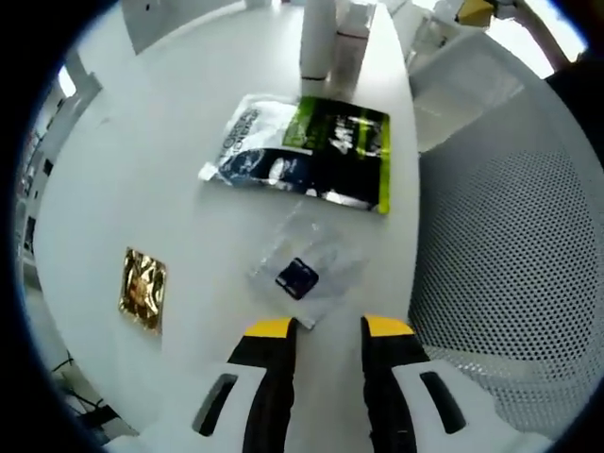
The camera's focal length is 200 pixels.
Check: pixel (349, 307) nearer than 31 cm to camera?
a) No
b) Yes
b
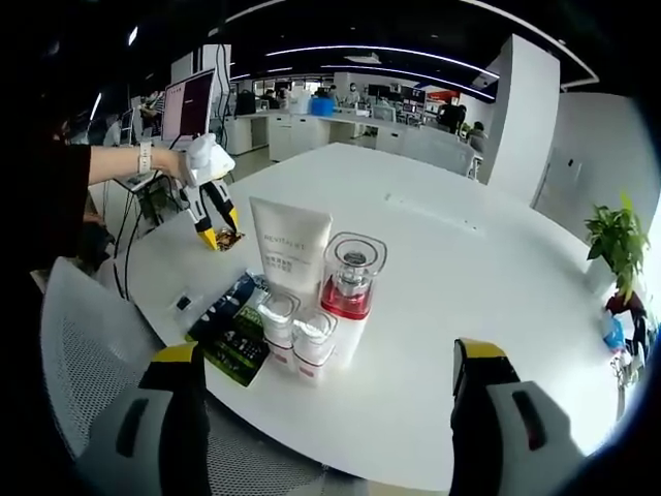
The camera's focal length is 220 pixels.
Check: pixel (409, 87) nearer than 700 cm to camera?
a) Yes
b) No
a
